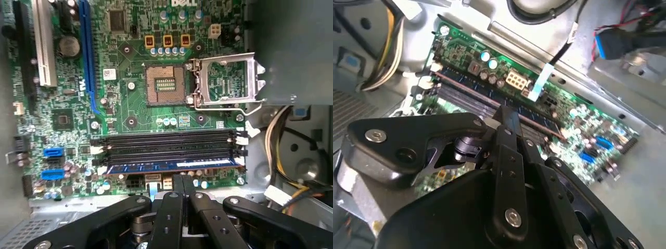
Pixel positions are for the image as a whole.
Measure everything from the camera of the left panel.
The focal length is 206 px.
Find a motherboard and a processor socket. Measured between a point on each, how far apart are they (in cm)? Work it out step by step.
Motherboard: at (130, 109), depth ~ 21.8 cm
Processor socket: at (164, 83), depth ~ 21.6 cm
Gap in the image plane ~ 4.4 cm
Depth gap = 21.8 - 21.6 = 0.2 cm
Distance = sqrt(gap in the image plane**2 + depth gap**2) = sqrt(4.4**2 + 0.2**2) = 4.4 cm
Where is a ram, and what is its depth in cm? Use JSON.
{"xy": [172, 165], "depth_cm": 21.0}
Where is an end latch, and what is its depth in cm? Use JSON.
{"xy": [240, 162], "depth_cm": 21.2}
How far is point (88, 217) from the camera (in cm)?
9.4
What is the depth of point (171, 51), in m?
0.209
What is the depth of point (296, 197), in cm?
19.7
